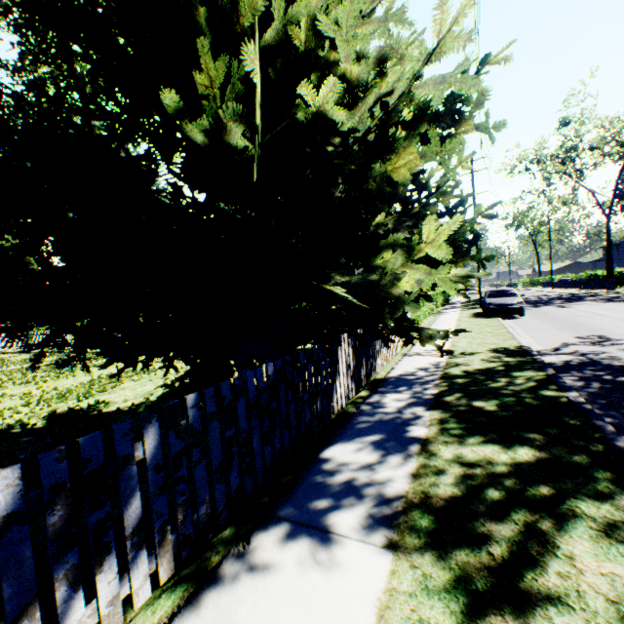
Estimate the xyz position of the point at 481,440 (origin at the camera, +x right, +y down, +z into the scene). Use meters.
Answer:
(2.06, 1.56, 3.80)

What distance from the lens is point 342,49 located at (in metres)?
2.93

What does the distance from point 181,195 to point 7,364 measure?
18387mm

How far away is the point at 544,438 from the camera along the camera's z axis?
3.72 m

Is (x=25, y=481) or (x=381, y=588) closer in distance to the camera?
(x=381, y=588)

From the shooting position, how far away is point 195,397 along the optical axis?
2.59 metres

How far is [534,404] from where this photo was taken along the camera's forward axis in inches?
187

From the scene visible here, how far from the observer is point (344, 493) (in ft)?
9.89

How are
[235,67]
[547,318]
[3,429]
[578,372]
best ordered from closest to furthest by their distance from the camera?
[235,67] → [3,429] → [578,372] → [547,318]

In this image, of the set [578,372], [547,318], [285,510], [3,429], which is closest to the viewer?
[285,510]

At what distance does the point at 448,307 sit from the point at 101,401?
27.4 metres

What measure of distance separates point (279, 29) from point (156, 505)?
435cm

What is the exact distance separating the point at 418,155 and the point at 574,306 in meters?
23.6

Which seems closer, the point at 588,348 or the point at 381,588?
the point at 381,588

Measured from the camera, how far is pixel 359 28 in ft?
12.5

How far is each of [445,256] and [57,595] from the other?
358 cm

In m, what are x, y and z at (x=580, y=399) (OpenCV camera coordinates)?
(4.12, 1.34, 4.79)

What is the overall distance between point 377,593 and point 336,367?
3465 millimetres

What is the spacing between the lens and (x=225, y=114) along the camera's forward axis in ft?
8.15

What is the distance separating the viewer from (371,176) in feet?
9.80

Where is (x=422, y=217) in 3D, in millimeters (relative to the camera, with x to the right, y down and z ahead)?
(2041, -1735, 5754)

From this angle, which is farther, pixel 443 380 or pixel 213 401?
pixel 443 380

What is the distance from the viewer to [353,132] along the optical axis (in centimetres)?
266
